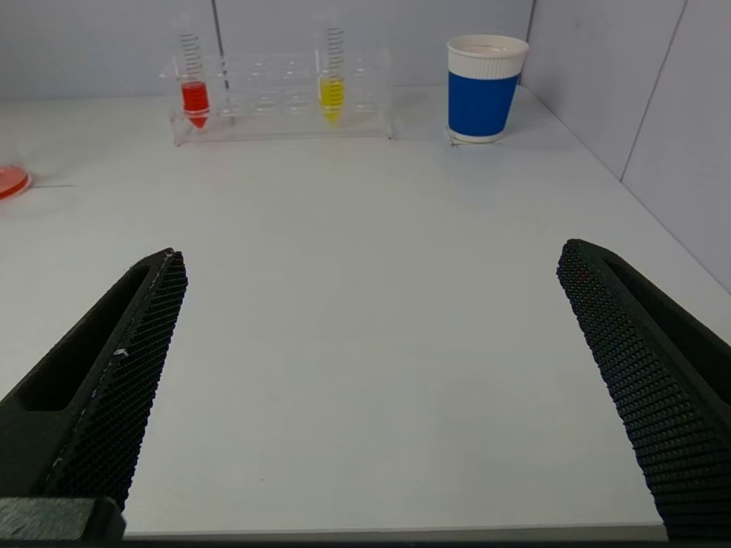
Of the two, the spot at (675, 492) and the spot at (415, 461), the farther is the spot at (415, 461).
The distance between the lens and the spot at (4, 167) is 17.1 inches.
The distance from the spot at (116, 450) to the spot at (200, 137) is 20.0 inches.
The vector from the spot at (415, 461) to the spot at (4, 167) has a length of 17.6 inches.
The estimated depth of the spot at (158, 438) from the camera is 9.5 inches.
